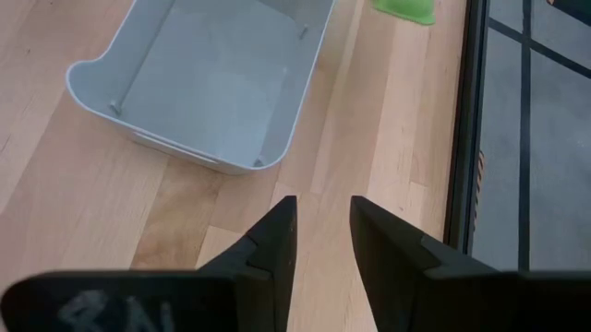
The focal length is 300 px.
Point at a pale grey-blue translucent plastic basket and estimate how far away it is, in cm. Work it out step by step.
Position in the image: (110, 83)
Edges: (115, 34), (306, 94)
Size in the image = sqrt((306 - 115)^2 + (94 - 34)^2) = 200 px
True size: about 13.9 cm
Depth = focal length * true size / size in the image = 300 * 13.9 / 200 = 20.9 cm
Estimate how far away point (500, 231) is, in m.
1.449
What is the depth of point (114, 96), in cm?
23.8
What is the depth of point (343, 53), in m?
0.328
